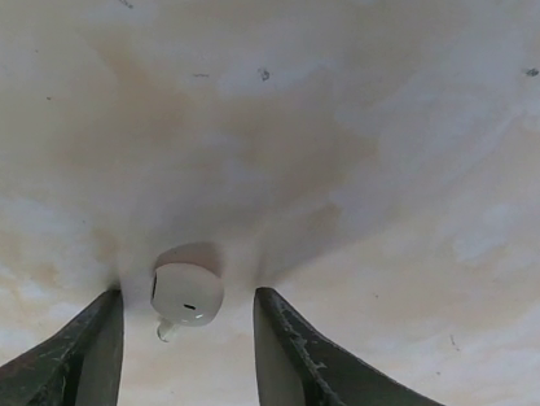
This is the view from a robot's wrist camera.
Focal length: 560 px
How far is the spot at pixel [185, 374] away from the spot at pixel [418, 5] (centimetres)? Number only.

12.8

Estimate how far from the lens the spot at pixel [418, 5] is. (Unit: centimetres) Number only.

10.4

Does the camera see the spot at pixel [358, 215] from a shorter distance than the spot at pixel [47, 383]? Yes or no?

No.

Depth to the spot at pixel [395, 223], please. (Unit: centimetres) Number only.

14.5

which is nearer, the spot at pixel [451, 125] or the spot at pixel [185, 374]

spot at pixel [451, 125]

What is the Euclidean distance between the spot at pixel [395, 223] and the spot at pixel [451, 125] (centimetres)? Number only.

3.0

